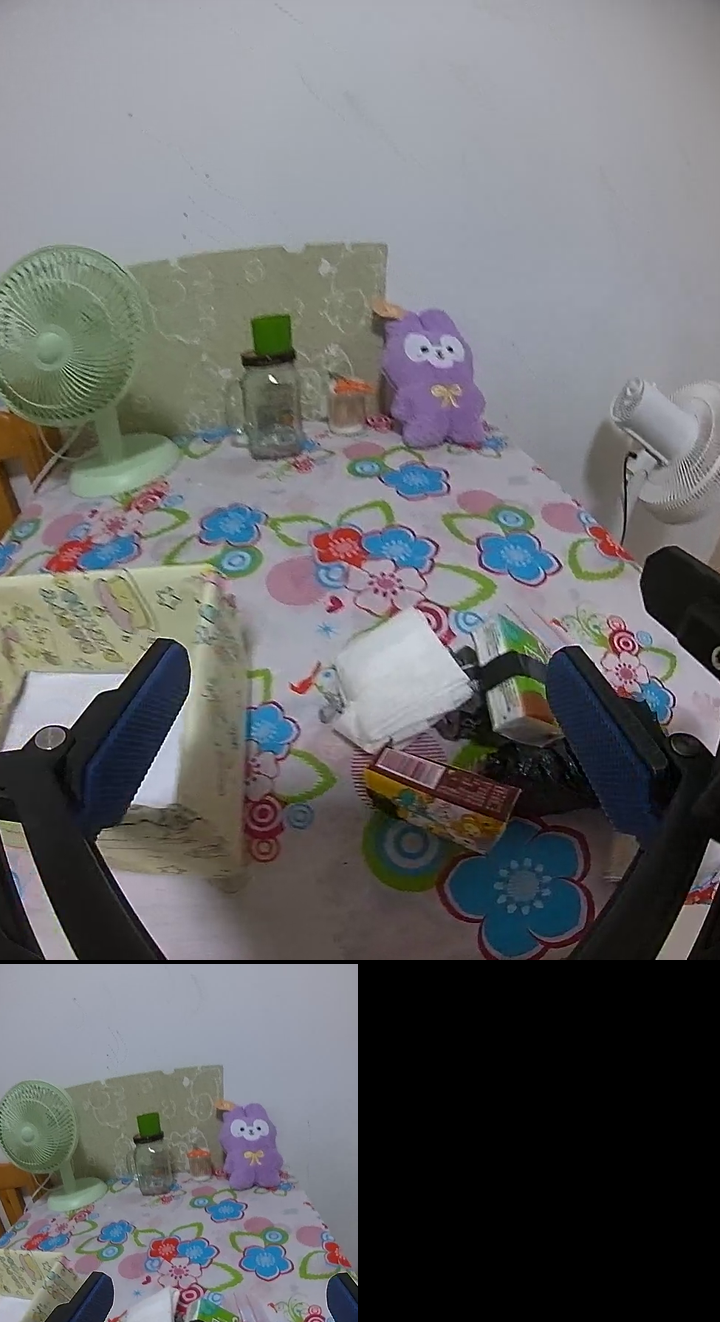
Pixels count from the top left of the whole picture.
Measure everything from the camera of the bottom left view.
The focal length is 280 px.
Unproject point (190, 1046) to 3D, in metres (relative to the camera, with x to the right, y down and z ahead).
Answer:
(0.024, -0.250, 0.690)

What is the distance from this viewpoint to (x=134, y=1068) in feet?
2.36

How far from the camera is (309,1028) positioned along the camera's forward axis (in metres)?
0.64

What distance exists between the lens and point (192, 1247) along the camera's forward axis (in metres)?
0.43

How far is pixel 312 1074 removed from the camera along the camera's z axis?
0.67 meters

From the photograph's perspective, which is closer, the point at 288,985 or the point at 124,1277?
the point at 124,1277

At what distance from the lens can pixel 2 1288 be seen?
32.3 cm

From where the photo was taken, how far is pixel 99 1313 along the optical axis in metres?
0.09

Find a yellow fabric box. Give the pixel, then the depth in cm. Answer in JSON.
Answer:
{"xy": [15, 1273], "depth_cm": 30.7}

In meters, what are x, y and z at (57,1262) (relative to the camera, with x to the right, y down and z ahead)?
(-0.143, 0.127, 0.273)

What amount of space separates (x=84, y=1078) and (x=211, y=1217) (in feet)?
1.70

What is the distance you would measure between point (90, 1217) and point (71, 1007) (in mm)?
572

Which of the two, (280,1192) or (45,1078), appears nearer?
(280,1192)

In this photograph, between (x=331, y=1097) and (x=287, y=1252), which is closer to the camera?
(x=287, y=1252)

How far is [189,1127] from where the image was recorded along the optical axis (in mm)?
746

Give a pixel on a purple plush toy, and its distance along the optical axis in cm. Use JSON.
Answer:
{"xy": [251, 1146], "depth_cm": 61.2}

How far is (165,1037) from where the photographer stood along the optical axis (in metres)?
0.69

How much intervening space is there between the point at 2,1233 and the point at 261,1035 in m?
1.10

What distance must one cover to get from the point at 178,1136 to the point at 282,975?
0.53 metres
